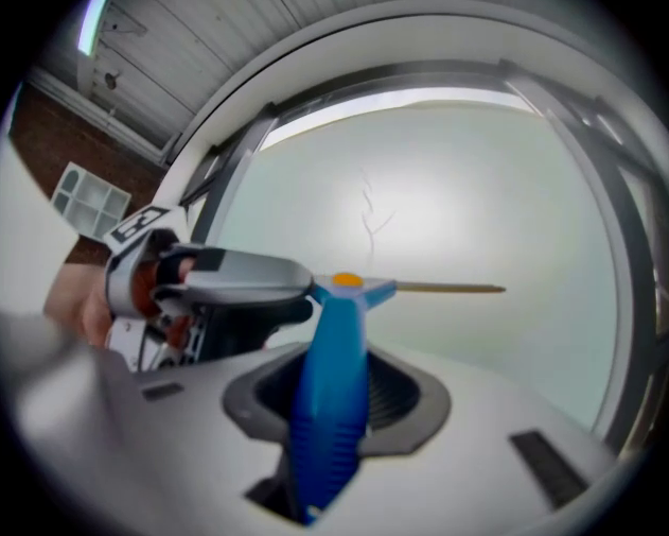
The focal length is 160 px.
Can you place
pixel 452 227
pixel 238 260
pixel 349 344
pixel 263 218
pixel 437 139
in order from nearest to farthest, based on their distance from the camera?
pixel 349 344, pixel 238 260, pixel 452 227, pixel 437 139, pixel 263 218

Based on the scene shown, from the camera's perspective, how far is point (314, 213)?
0.484 metres

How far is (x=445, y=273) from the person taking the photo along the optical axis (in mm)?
299

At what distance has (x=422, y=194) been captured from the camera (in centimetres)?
35.8

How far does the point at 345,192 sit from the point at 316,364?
47.5 cm

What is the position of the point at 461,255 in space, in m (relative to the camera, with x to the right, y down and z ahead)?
(0.278, -0.027, 0.292)

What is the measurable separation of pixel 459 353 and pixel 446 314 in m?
0.086

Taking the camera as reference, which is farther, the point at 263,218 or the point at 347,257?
the point at 263,218

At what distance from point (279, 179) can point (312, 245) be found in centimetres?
40.3

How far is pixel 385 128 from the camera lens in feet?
1.519

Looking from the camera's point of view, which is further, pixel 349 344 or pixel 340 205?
pixel 340 205

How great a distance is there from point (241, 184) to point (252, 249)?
52.3cm

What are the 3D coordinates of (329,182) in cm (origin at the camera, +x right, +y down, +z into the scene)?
(-1.8, -28.9, 49.6)

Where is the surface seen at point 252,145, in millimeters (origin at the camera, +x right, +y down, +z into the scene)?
(-545, -807, 833)

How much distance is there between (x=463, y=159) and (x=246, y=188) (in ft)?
3.105

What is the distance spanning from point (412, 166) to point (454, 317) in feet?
1.363

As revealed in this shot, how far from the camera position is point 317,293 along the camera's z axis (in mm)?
118

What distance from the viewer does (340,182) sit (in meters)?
0.474

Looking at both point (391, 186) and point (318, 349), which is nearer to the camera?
point (318, 349)

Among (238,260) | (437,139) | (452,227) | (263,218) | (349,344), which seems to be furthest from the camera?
(263,218)

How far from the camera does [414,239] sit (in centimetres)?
34.4

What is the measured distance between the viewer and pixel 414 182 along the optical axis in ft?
1.232

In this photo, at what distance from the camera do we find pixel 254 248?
56.3 cm
